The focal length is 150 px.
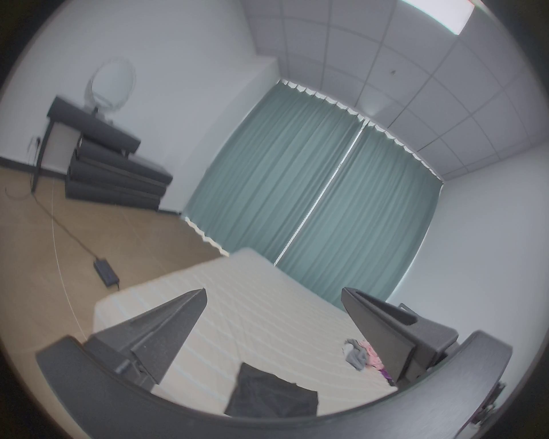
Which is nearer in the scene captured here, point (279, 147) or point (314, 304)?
point (314, 304)

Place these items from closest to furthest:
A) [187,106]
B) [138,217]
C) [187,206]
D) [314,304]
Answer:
1. [314,304]
2. [138,217]
3. [187,106]
4. [187,206]

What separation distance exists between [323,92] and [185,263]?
3035 millimetres

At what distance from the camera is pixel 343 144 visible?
184.0 cm

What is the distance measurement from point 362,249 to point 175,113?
300.9cm

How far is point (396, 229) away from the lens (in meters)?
1.689

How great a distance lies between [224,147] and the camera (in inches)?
83.12

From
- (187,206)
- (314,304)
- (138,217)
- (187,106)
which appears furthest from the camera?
(187,206)

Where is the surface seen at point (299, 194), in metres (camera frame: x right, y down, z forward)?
(0.335, -0.325, 1.920)

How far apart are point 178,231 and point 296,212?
159.4cm

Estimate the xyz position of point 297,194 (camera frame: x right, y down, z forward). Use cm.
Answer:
(31.7, -32.9, 192.4)

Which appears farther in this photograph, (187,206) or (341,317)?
(187,206)

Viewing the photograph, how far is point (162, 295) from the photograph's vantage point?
0.428 m

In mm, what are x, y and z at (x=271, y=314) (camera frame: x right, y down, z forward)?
(-12, 536, 752)

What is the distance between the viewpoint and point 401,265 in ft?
5.435

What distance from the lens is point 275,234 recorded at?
1948 millimetres

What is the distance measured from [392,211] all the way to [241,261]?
6.655ft

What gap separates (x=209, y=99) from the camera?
1663 mm

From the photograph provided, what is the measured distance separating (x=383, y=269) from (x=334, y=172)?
4.901 ft

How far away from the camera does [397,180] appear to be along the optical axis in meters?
1.710

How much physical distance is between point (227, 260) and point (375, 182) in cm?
203.9

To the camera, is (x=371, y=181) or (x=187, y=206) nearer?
(x=371, y=181)

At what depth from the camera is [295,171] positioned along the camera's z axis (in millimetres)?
1941
